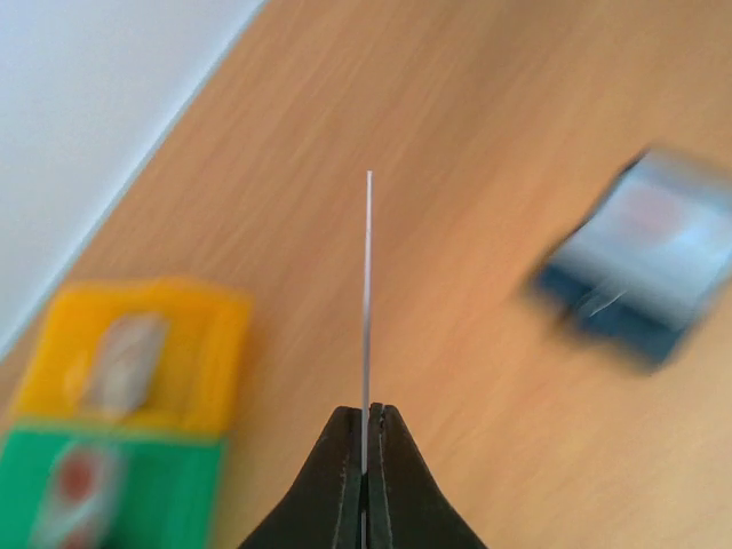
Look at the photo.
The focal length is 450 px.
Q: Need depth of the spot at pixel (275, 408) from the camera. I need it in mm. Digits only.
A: 388
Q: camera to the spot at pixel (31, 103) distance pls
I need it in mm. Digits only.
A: 467
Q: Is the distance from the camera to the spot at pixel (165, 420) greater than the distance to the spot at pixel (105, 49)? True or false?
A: false
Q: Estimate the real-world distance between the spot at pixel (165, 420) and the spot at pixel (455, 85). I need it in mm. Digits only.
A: 435
